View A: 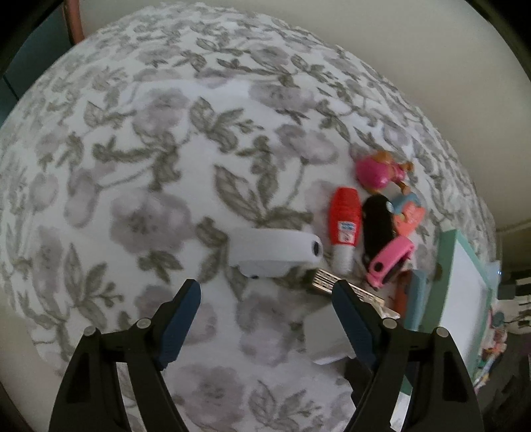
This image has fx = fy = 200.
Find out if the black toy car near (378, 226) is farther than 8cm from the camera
Yep

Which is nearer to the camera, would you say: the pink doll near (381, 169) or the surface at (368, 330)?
The surface at (368, 330)

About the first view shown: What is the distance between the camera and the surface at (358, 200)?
Roughly 16.6cm

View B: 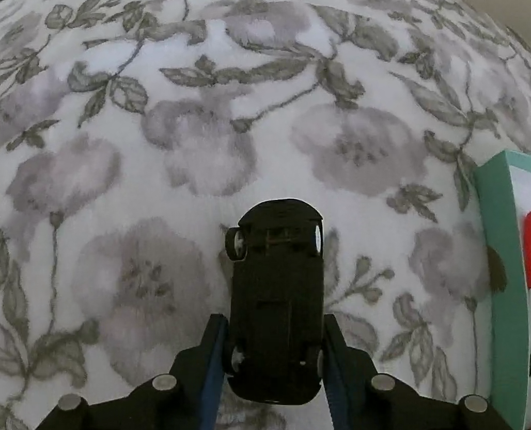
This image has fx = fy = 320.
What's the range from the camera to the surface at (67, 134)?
Roughly 14.3cm

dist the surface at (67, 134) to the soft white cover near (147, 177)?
Roughly 5.8cm

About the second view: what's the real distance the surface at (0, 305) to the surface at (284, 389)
Roughly 13.7cm

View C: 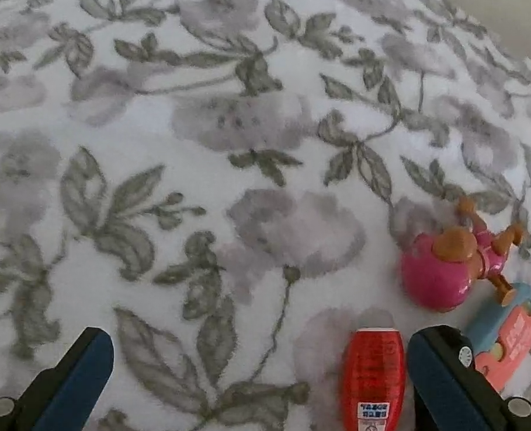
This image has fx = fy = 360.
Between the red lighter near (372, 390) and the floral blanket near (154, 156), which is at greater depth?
The floral blanket

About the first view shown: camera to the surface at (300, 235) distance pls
Roughly 12.1cm

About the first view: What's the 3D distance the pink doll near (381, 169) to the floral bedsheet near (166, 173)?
Roughly 19.5cm

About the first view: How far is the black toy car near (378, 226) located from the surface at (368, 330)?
Roughly 12.3cm

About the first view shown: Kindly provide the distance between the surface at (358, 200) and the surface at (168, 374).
Roughly 22.0cm

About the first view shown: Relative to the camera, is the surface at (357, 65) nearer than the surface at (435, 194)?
Nope

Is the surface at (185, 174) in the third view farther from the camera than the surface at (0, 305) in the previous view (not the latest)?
Yep

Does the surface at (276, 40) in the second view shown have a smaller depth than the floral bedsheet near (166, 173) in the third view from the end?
Nope

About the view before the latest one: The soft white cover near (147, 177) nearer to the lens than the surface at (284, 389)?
Nope

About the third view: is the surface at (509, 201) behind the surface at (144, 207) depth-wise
Yep

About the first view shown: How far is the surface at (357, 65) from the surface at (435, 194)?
Roughly 27.5cm

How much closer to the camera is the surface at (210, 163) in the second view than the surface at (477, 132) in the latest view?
6.7cm

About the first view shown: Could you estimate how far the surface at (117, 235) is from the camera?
Roughly 13.5cm

